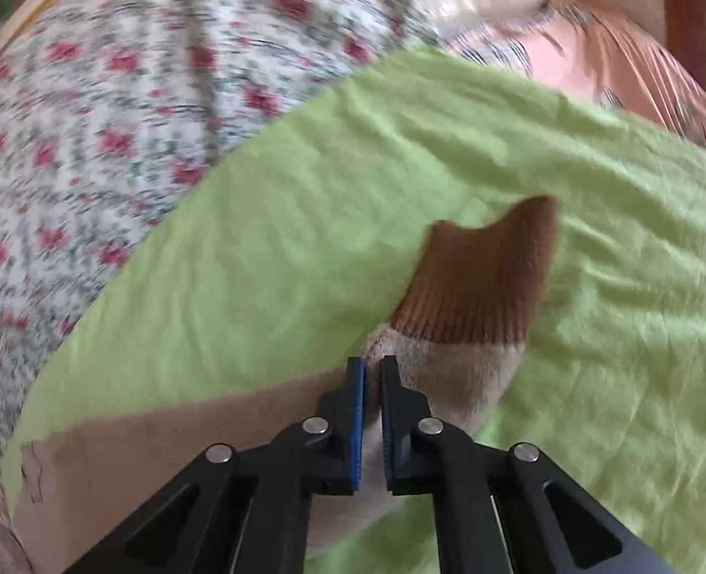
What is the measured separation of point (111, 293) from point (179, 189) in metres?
0.162

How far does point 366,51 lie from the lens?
353 mm

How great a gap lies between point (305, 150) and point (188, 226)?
5.69 inches

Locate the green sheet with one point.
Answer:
(321, 206)

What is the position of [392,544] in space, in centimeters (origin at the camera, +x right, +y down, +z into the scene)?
(1.7, 12.2, 10.9)

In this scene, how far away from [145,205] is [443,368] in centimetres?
39.6

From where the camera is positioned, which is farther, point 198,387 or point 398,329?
point 198,387

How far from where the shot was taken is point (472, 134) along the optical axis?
22.1cm

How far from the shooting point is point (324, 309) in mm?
191

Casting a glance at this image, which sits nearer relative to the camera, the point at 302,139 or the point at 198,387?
the point at 198,387

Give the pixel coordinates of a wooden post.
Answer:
(685,9)

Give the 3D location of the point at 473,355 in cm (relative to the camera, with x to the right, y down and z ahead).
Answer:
(5.1, 2.9, 12.2)

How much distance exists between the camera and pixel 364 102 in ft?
0.952

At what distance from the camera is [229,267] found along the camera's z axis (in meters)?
0.239

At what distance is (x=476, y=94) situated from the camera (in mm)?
246

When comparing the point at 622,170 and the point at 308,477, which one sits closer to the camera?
the point at 308,477

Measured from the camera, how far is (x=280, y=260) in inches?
8.78

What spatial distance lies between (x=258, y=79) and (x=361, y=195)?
0.253 metres

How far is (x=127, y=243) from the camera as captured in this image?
0.335m
